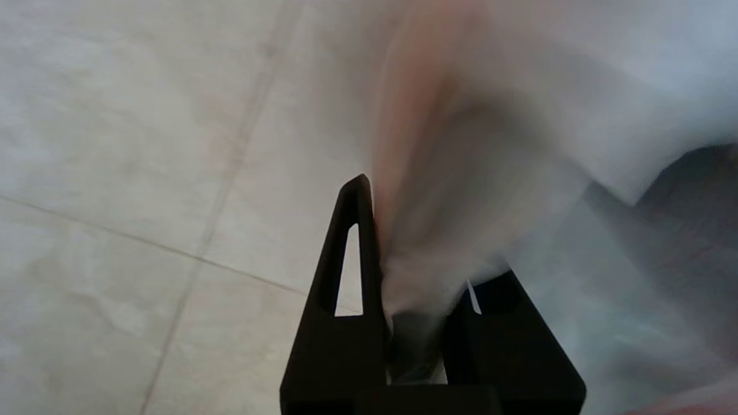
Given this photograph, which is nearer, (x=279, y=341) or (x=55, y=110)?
(x=55, y=110)

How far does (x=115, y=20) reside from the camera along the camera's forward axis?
29.6 centimetres

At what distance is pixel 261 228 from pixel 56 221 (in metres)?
0.176

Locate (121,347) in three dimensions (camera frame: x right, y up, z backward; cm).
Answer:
(-25.7, -14.5, -42.4)

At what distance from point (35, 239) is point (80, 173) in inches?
3.21

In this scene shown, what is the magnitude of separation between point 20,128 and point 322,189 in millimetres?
243

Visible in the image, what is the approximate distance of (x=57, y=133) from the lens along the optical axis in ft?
1.069

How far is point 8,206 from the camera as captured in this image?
1.137 feet

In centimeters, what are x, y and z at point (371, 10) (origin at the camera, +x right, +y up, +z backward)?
(0.1, 14.8, -31.2)

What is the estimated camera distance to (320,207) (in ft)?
1.254

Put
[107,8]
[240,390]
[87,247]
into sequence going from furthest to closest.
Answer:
[240,390] > [87,247] > [107,8]

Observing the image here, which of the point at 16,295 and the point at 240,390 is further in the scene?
the point at 240,390

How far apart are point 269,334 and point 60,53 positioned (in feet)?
1.016

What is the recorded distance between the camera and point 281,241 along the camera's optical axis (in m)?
0.392

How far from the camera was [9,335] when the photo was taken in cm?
40.1

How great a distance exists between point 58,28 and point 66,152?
96 millimetres

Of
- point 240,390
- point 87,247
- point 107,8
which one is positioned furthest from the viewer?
point 240,390

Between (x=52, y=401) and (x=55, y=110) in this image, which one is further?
(x=52, y=401)

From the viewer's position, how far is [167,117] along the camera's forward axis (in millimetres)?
330

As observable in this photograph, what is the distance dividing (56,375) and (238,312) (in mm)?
207

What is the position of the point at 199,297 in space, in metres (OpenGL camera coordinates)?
(-0.169, -0.090, -0.410)

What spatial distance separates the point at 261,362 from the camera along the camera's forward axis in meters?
0.457

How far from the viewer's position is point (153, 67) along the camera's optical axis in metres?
0.313
